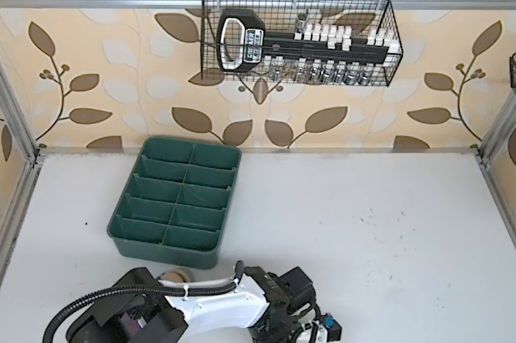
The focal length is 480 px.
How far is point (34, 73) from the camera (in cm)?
108.2
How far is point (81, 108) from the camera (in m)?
1.150
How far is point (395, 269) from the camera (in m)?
1.022
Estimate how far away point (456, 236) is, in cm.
106.5
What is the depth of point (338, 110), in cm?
117.4
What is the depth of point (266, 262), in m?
1.067
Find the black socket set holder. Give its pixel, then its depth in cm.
(312, 52), 84.7 cm
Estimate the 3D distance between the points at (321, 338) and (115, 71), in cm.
72.5
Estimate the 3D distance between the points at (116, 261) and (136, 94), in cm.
39.6
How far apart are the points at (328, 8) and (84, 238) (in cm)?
70.9
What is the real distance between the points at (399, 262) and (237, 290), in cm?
54.5
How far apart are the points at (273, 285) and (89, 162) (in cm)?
70.3
